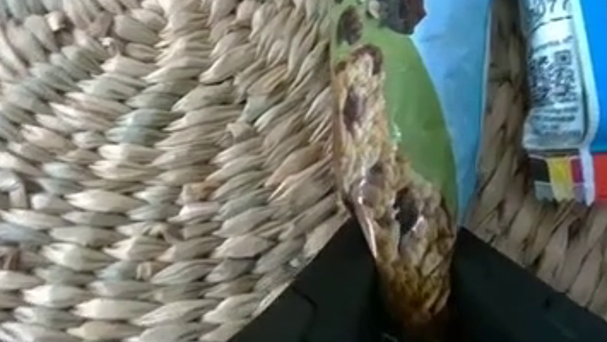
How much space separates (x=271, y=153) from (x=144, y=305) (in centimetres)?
3.9

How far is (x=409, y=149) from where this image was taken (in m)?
0.09

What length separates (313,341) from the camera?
0.06 m

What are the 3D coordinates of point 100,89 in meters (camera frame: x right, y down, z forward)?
(-0.044, -0.018, 0.126)

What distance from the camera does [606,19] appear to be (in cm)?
9.8

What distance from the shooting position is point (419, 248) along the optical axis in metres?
0.09

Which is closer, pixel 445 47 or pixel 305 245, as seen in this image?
pixel 445 47

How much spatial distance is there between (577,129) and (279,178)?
6.0cm

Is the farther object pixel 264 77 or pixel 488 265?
pixel 264 77

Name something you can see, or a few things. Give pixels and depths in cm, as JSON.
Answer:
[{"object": "round woven basket", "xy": [70, 98], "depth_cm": 12.7}, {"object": "blue-and-green granola bar", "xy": [402, 98], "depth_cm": 9.0}]

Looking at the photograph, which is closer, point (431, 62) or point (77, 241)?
point (431, 62)

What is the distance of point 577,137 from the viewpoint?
3.90 inches

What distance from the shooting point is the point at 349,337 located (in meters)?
0.06

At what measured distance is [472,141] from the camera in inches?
3.68

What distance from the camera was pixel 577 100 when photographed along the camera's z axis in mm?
99

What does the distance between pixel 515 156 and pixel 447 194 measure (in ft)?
0.11

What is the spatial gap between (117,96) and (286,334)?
0.08 metres

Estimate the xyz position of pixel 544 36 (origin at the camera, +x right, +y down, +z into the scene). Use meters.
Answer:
(0.047, -0.026, 0.103)
